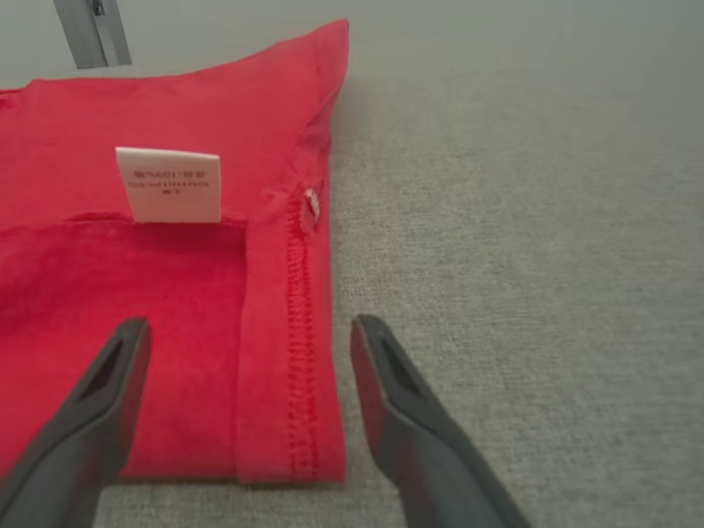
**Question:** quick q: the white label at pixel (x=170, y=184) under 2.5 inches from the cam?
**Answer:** nope

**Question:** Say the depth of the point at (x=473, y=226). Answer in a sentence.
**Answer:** Along the camera's viewing axis, the point at (x=473, y=226) is 18.2 centimeters out.

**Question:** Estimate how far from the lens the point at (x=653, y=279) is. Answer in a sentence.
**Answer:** The point at (x=653, y=279) has a depth from the camera of 17.0 centimeters.

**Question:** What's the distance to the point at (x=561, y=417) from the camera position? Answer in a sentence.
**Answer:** The depth of the point at (x=561, y=417) is 13.2 centimeters.

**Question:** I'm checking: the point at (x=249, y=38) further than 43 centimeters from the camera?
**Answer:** yep

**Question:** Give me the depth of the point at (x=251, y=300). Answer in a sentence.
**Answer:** The camera sees the point at (x=251, y=300) at a depth of 11.9 centimeters.

